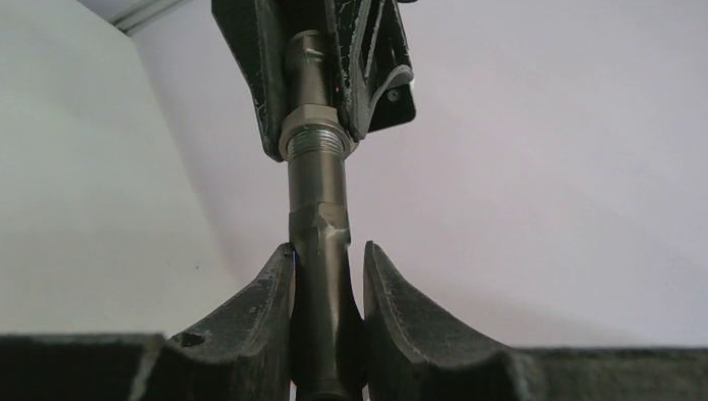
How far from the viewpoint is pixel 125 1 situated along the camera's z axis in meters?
0.784

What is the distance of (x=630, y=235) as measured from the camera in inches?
29.00

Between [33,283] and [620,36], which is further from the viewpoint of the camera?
[620,36]

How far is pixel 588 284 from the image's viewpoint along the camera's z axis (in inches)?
29.04

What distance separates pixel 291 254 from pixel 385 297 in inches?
1.65

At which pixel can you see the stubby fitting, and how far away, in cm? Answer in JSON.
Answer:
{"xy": [315, 144], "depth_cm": 15.2}

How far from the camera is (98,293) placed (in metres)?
0.437

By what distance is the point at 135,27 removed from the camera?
83.3 centimetres

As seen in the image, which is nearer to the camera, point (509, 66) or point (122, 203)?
point (122, 203)

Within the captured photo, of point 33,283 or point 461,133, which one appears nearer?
point 33,283

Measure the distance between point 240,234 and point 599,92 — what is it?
0.672 metres

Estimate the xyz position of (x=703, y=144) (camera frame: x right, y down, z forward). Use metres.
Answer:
(0.571, -0.092, 0.736)

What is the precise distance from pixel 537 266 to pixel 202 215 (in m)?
0.582

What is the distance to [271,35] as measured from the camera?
0.586 feet

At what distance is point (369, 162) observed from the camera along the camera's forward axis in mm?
785

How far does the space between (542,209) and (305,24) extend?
0.651m

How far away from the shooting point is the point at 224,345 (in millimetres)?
69

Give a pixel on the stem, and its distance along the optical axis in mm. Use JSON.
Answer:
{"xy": [318, 196], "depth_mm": 141}

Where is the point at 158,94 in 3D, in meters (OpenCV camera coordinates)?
(-0.374, -0.203, 0.824)
